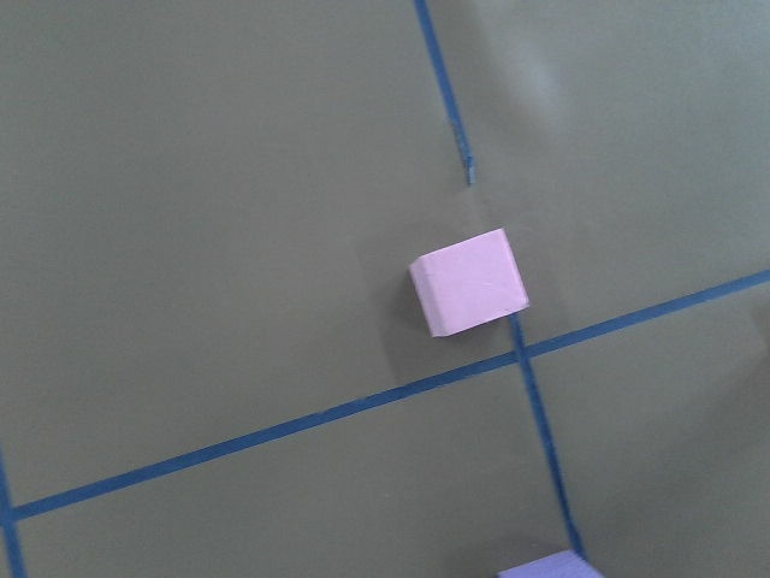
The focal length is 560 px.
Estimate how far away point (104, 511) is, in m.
0.405
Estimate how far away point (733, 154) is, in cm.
49.9
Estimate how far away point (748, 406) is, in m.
0.478
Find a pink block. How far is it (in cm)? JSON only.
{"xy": [469, 285], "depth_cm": 38.3}
